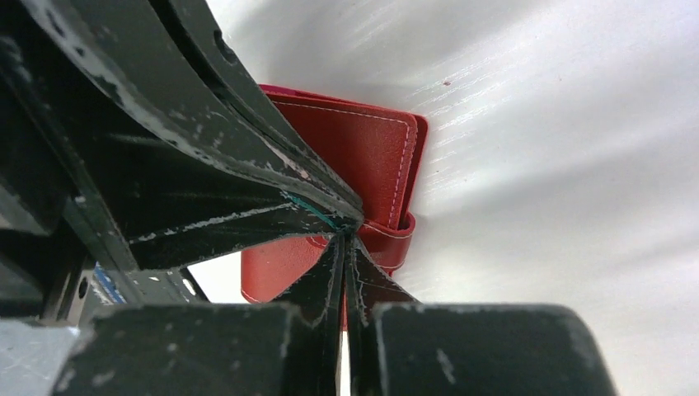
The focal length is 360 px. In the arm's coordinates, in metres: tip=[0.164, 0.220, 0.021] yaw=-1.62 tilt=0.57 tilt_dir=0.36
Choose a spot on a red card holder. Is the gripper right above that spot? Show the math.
Red card holder: at (365, 138)
Going straight down, the gripper lands at: (355, 219)
Gap right in the picture ≈ 0.008 m
Gap up in the picture ≈ 0.043 m
Picture right, in the arm's axes = (cos(yaw), sin(yaw)) = (cos(-1.62), sin(-1.62)) = (-0.049, -0.999)
Picture up, in the arm's axes = (-sin(yaw), cos(yaw)) = (0.999, -0.049)
Move = gap right * picture right + gap up * picture up = 0.008 * (-0.049, -0.999) + 0.043 * (0.999, -0.049) = (0.043, -0.010) m
Goal = tip + move = (0.164, 0.220) + (0.043, -0.010) = (0.207, 0.210) m
Distance to move = sqrt(0.043^2 + (-0.010)^2) = 0.044 m
Lined up (within 0.02 m)? 0.044 >= 0.02, so no
